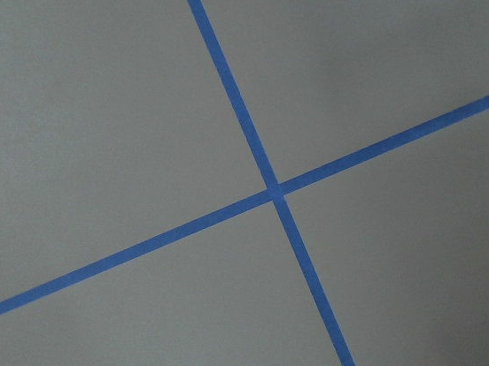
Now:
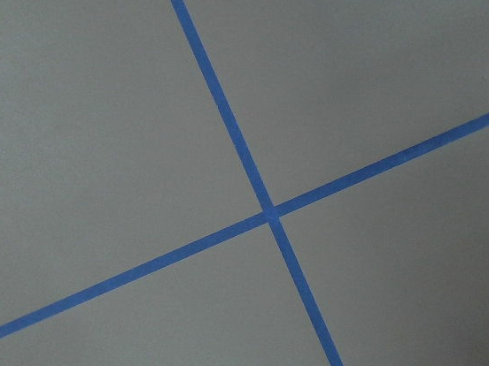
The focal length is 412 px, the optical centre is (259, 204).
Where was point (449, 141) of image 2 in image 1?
[463, 118]
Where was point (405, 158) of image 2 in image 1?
[416, 135]
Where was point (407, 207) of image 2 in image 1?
[418, 186]
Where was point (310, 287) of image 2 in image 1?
[315, 269]
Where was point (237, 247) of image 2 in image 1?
[240, 227]
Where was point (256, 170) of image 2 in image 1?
[260, 145]
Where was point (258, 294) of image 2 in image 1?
[261, 275]
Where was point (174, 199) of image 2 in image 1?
[174, 175]
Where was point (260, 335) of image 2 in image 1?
[263, 318]
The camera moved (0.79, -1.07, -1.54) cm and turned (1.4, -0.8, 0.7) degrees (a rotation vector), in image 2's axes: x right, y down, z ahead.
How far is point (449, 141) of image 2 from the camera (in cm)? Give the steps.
Same point in image 1: (463, 118)
Lens distortion: small
With the camera's turn undone = (463, 118) rotated by (-1.4, 0.8, -0.7) degrees = (468, 125)
Shift in x = 468 - 449 = 19 px
Pixels from centre = 468 - 259 = 209 px
Depth = (focal length × move right - pixels from centre × move ahead) / shift = (412 × 0.79 - 209 × (-1.54)) / 19 = (325.48 - (-321.86)) / 19 = 647.34 / 19 = 34.1 cm
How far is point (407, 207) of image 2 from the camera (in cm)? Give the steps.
Same point in image 1: (418, 186)
Lens distortion: small
With the camera's turn undone = (418, 186) rotated by (-1.4, 0.8, -0.7) degrees = (424, 194)
Shift in x = 424 - 407 = 17 px
Pixels from centre = 424 - 259 = 165 px
Depth = (focal length × move right - pixels from centre × move ahead) / shift = (412 × 0.79 - 165 × (-1.54)) / 17 = (325.48 - (-254.1)) / 17 = 579.58 / 17 = 34.1 cm
